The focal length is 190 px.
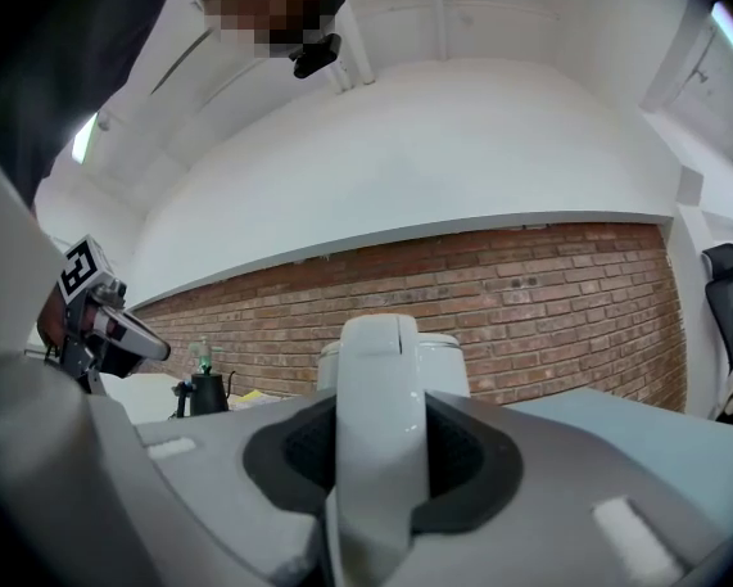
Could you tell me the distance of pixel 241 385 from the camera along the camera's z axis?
2.955 feet

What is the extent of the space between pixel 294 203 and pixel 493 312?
970 mm

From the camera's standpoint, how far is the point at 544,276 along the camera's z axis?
1.870ft

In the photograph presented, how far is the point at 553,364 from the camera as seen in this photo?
0.493m

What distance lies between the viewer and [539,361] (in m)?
0.516

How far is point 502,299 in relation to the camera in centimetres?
61.1

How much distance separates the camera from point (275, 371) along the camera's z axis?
847mm

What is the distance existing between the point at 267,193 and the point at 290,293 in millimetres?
580

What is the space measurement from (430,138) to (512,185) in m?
0.427

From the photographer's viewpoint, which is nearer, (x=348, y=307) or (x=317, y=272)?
(x=348, y=307)

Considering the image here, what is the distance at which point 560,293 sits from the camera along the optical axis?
1.758 ft

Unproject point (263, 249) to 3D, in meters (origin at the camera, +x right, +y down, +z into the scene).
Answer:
(-0.480, -0.204, 0.854)

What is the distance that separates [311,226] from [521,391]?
102.8 cm

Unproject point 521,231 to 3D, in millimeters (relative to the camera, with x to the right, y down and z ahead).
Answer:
(623, -256, 633)

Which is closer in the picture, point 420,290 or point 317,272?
point 420,290

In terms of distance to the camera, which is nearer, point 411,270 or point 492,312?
point 492,312

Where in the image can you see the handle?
(375, 420)

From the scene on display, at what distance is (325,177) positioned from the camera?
0.840 metres
